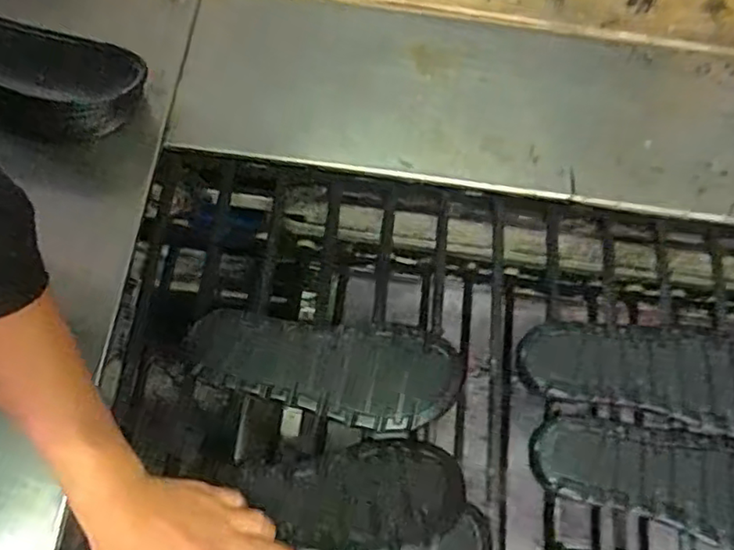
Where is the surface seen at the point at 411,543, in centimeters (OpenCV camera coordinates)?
(3.9, 24.1, 56.0)

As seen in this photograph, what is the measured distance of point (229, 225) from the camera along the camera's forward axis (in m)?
0.938

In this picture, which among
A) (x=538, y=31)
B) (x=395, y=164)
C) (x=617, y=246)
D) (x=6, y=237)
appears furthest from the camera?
(x=617, y=246)

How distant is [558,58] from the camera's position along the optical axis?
0.786m

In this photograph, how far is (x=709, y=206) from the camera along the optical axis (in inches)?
28.68

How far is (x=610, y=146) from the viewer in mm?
747

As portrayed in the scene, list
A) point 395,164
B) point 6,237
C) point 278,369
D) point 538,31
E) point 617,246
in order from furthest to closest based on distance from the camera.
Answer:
point 617,246
point 538,31
point 395,164
point 278,369
point 6,237

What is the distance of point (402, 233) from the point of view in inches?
37.39

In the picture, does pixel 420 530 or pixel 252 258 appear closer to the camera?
pixel 420 530

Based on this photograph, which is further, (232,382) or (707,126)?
(707,126)

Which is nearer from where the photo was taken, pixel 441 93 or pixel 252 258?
pixel 441 93

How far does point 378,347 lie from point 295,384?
0.094 m

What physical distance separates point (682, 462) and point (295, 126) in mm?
542

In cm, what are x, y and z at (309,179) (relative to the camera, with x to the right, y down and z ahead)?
(-6.9, -11.4, 73.5)

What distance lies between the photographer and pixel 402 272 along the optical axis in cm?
96.6

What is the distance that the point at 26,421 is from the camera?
1.372 ft

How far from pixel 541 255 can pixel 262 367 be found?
516 mm

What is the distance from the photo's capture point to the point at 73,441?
0.425m

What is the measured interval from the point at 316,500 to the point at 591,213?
1.514 ft

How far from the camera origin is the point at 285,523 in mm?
558

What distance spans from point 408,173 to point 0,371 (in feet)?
1.513

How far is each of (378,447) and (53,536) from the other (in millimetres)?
314

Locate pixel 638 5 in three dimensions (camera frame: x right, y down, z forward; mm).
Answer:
(345, -345, 815)
